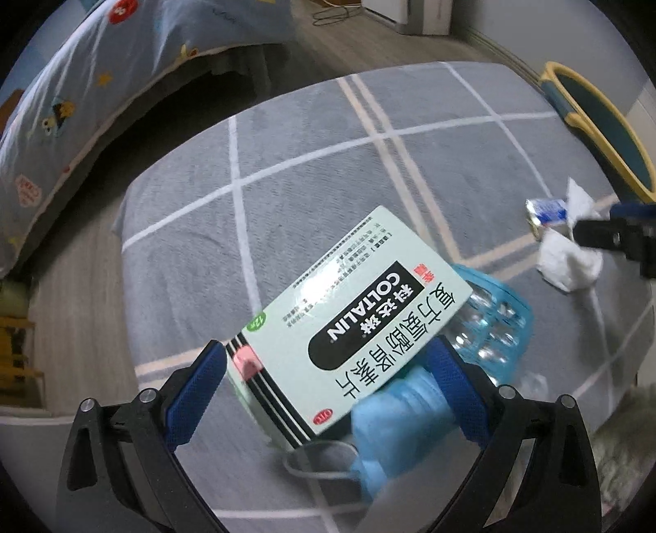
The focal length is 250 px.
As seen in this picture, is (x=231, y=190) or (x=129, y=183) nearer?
(x=231, y=190)

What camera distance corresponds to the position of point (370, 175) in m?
0.167

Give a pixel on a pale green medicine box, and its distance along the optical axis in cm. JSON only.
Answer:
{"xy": [353, 324], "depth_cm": 11.6}

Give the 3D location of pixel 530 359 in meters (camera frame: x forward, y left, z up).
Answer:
(0.116, -0.130, -0.056)

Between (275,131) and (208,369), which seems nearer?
(208,369)

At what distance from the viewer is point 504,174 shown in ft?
0.500

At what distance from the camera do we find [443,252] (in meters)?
0.146

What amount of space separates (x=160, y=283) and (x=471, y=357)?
0.714 feet

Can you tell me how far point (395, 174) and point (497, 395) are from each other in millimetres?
151

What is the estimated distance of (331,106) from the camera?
191 millimetres

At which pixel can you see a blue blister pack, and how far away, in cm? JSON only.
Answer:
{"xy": [492, 324], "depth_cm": 11.8}

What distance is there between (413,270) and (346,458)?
0.114 metres

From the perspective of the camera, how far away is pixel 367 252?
128 millimetres

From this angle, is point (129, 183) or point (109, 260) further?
point (129, 183)

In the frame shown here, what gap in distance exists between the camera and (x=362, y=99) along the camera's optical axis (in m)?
0.190

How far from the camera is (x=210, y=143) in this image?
200mm

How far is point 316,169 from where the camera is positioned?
0.572ft

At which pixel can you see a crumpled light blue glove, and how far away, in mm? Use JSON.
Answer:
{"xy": [402, 418], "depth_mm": 89}

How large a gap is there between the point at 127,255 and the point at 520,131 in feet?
1.274

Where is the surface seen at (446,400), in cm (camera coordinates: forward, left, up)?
(9.1, -5.2, -5.6)
